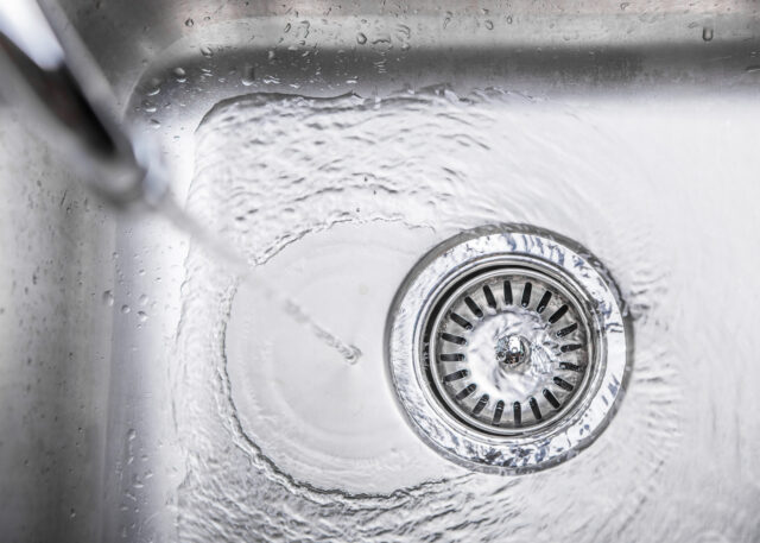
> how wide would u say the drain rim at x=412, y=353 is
113 millimeters
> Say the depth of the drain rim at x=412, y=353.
523 millimeters
